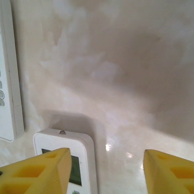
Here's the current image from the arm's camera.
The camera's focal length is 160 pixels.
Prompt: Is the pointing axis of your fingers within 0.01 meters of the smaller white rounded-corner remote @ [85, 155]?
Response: No.

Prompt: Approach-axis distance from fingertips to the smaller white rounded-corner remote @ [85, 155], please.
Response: That'd be 1.9 centimeters.

